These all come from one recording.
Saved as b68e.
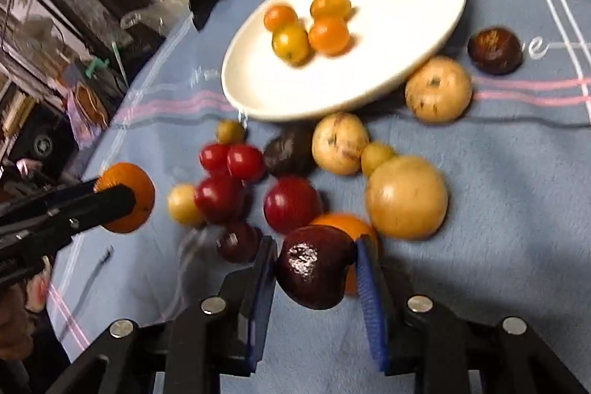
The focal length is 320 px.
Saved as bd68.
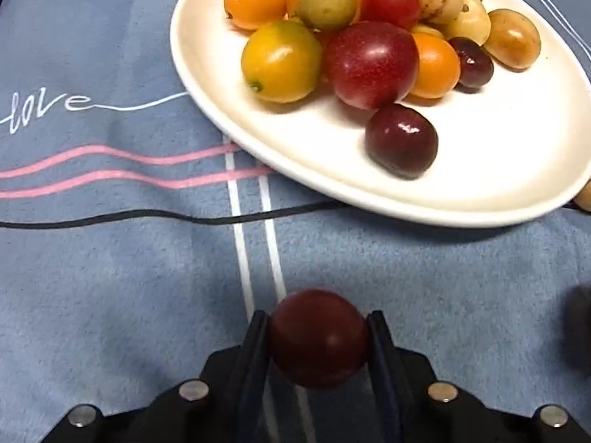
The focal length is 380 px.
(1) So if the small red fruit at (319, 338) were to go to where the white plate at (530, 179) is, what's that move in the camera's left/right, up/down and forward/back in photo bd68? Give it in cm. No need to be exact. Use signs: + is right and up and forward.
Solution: +11, +5, +6
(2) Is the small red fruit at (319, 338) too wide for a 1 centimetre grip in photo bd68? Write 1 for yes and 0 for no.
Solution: 1
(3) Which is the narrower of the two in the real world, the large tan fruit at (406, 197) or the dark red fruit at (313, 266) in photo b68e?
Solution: dark red fruit
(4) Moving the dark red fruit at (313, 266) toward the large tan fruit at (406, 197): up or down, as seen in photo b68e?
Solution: up
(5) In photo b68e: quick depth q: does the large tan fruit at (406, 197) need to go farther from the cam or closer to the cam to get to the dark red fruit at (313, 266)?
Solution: closer
